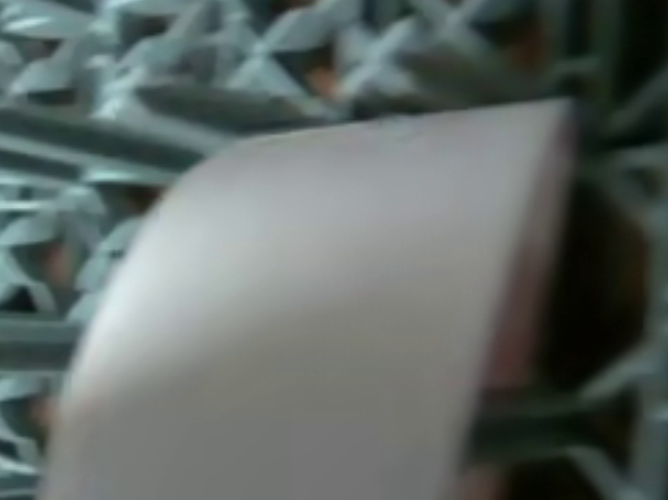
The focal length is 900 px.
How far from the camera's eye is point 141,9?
0.270 meters

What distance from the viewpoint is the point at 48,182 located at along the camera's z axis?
0.277m

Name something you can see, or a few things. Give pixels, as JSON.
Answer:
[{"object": "white cup", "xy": [295, 435]}]

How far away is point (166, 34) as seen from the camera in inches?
10.42

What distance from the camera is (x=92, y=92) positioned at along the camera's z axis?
0.283 m

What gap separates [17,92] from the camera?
1.015ft

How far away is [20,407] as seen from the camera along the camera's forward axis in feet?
0.940

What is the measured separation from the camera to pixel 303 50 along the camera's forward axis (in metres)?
0.236
